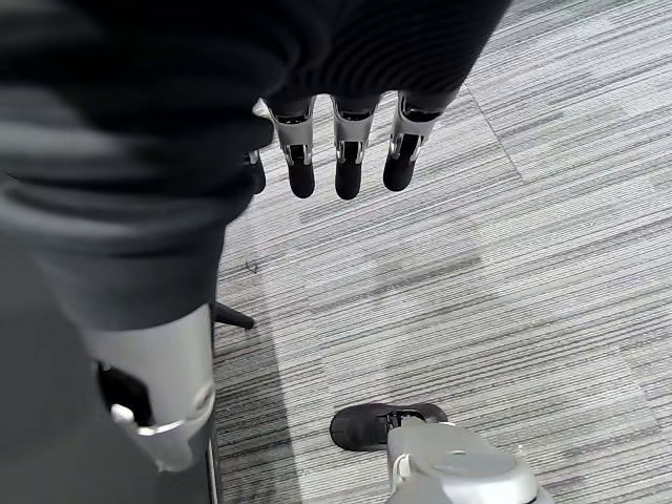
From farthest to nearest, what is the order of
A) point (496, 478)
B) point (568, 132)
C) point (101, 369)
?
point (568, 132)
point (496, 478)
point (101, 369)

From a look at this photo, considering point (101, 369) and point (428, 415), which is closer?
point (101, 369)

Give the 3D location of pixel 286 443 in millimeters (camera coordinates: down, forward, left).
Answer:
(290, 551, 55)

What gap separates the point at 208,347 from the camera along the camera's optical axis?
82 millimetres

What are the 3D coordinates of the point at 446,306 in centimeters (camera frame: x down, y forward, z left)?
(6.3, 55.6, -21.3)

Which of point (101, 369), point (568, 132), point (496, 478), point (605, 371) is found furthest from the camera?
point (568, 132)

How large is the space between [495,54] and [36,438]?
0.891 m

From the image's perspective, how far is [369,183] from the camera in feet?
2.159

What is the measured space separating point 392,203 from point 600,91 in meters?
0.427

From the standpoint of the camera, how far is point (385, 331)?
1.858ft

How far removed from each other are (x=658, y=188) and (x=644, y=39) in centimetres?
32.6

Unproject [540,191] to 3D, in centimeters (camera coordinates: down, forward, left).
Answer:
(-13.3, 57.8, -38.3)

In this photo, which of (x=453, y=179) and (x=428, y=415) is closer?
(x=428, y=415)

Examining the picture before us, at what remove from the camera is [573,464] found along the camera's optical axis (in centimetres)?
46.1

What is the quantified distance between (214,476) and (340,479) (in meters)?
0.255

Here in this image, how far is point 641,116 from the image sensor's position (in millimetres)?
578

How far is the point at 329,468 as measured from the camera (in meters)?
0.527

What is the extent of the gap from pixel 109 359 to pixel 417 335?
53.6 centimetres

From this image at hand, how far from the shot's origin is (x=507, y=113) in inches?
24.93

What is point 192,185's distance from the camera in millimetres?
57

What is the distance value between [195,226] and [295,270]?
576 mm

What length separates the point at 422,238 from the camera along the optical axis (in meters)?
0.600
